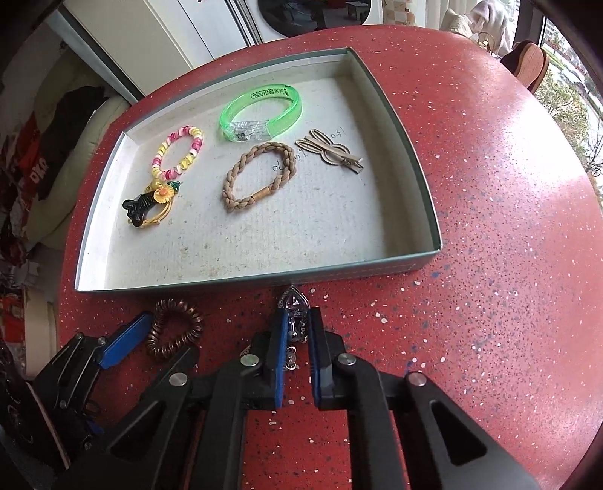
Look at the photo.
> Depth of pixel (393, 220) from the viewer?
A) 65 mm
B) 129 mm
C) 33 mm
B
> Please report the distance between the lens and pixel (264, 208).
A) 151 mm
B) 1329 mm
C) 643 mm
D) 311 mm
A
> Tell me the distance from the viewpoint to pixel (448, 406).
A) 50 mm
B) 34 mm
A
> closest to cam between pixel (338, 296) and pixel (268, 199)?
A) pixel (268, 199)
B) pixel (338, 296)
B
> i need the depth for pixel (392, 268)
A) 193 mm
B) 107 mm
B
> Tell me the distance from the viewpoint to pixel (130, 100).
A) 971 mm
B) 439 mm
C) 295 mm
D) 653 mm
D
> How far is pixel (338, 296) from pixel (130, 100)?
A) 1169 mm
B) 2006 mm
A
